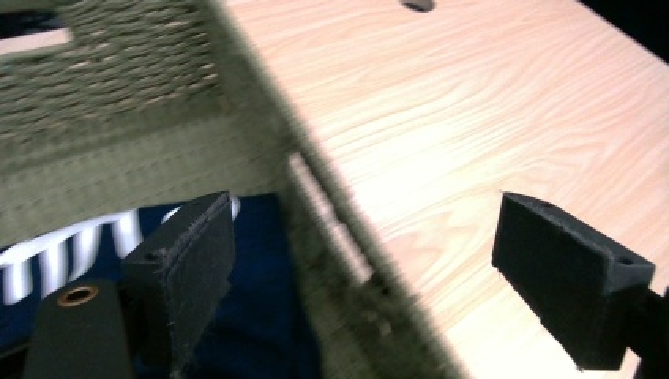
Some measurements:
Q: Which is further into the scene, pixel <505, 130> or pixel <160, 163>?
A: Pixel <505, 130>
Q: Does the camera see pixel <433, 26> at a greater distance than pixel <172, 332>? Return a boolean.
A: True
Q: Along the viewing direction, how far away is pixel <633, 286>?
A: 6.4 cm
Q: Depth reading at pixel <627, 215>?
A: 31.7 cm
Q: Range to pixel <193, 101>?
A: 29.7 cm
